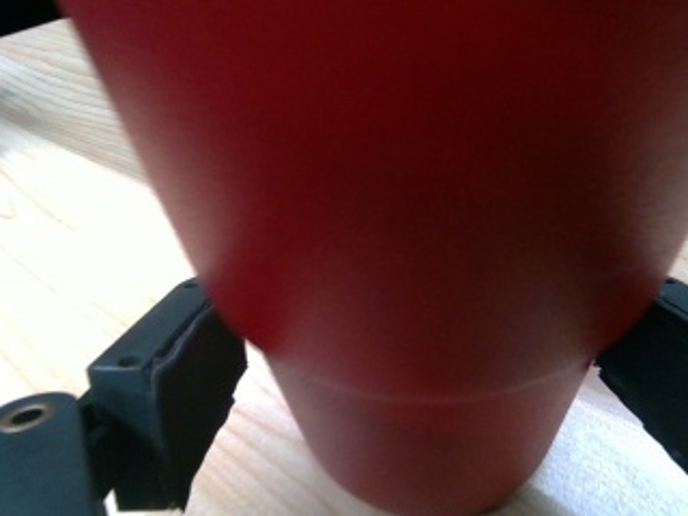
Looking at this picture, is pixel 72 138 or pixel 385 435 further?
pixel 72 138

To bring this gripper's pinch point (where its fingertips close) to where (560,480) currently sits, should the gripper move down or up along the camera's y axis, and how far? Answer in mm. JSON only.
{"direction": "down", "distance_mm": 50}

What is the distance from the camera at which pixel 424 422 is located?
0.206ft

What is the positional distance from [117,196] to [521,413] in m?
0.227

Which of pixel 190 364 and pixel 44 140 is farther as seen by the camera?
pixel 44 140

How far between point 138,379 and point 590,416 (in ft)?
0.385

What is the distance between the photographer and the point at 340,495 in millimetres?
120

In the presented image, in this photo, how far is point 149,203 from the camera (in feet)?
0.760

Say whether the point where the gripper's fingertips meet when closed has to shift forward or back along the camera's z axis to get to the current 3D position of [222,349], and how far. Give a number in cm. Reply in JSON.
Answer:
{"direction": "back", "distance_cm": 2.7}

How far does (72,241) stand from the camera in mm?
216

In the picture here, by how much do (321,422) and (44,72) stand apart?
0.422 m

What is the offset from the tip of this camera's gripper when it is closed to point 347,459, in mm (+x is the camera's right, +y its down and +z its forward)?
(-17, 29, -29)

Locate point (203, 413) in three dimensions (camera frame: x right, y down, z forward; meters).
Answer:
(-0.023, 0.025, 0.078)

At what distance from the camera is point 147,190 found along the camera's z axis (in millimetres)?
240

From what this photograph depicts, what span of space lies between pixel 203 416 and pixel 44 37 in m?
0.511

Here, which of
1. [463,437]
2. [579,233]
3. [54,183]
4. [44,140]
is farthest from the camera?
[44,140]

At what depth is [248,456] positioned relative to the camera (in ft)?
0.431

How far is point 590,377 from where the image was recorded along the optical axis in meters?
0.134

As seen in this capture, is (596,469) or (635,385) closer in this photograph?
(635,385)

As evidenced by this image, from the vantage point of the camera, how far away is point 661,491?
0.109 metres

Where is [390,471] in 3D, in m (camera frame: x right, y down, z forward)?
(0.008, 0.036, 0.079)

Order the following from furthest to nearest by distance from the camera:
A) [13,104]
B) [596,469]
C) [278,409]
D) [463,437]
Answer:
[13,104], [278,409], [596,469], [463,437]

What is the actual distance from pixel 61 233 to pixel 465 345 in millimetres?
224

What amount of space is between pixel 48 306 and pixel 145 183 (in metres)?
0.082

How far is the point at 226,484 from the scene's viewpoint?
12.7 centimetres

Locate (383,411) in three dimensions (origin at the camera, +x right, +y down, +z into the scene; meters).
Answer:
(0.005, 0.021, 0.062)

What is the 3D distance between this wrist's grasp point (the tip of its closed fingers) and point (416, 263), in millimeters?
72
